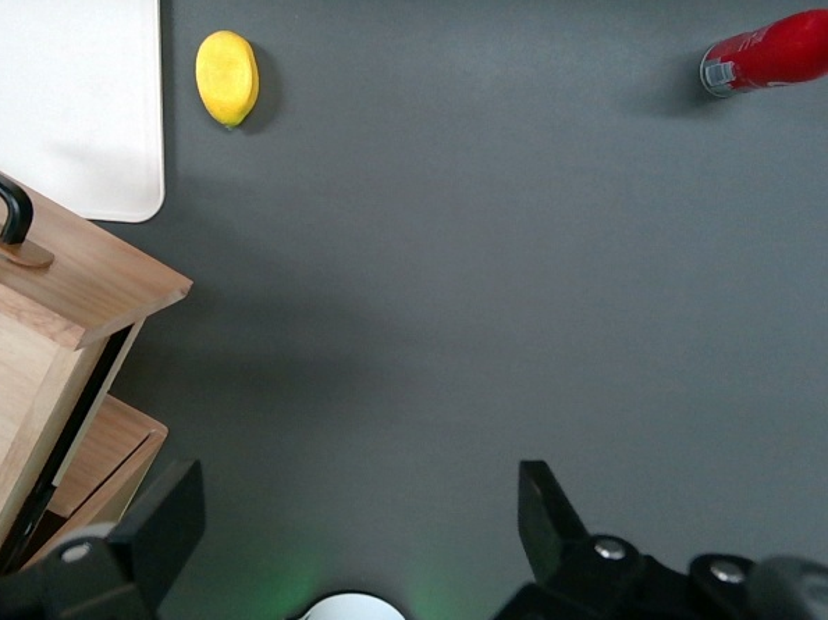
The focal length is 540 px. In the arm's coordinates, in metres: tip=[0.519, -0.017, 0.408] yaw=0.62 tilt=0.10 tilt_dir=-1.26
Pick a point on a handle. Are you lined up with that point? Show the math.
Handle: at (16, 199)
Spot straight below the gripper: (394, 246)
Offset right in the image ≈ -0.204 m
Offset up in the image ≈ 0.071 m
Image right, in the arm's axes = (cos(yaw), sin(yaw)) = (cos(0.62), sin(0.62)) = (0.814, 0.581)
Image up, in the arm's axes = (-sin(yaw), cos(yaw)) = (-0.581, 0.814)
Move = offset right · image right + offset up · image up = -0.204 · (0.814, 0.581) + 0.071 · (-0.581, 0.814) = (-0.207, -0.061) m
New position = tip + move = (0.519, -0.017) + (-0.207, -0.061) = (0.312, -0.078) m
Length of the move = √((-0.207)² + (-0.061)²) = 0.216 m
Lined up (within 0.02 m)? 0.216 ≥ 0.02, so no
